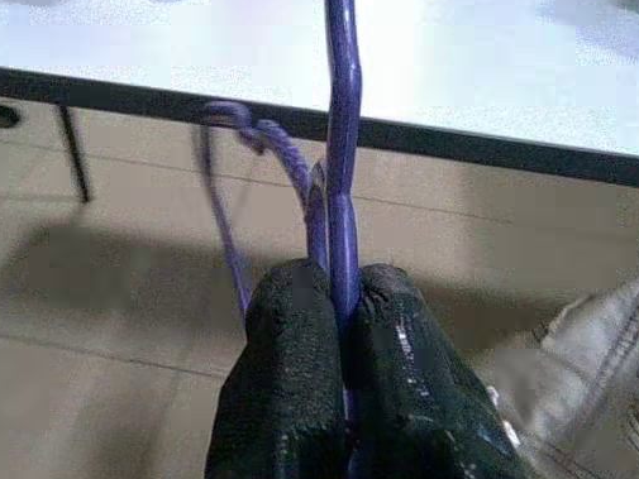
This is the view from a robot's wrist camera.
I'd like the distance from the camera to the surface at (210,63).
That's 23.9 cm.
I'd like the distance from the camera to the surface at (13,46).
That's 23.7 cm.
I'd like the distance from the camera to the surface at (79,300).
That's 92.0 cm.
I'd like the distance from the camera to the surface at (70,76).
That's 22.2 cm.
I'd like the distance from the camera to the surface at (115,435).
That's 78.6 cm.
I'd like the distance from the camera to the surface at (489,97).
That's 23.9 cm.
